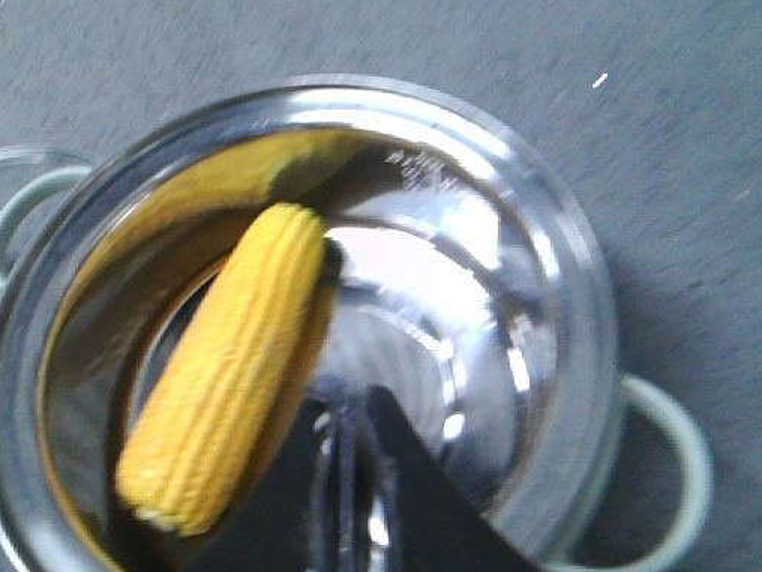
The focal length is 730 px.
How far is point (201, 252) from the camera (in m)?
0.38
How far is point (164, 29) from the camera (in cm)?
58.1
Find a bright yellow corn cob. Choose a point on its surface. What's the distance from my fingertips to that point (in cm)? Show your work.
Where the fingertips would meet: at (341, 446), depth ≈ 11.7 cm
Bright yellow corn cob: at (186, 454), depth ≈ 29.5 cm
Ahead = object depth - fingertip depth = 29.5 - 11.7 = 17.8 cm
Right of the fingertips ≈ -6.1 cm
Down from the fingertips ≈ 5.1 cm
Distance = √(ahead² + right² + down²) = √(17.8² + (-6.1)² + 5.1²) = 19.5 cm
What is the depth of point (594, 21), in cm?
51.0
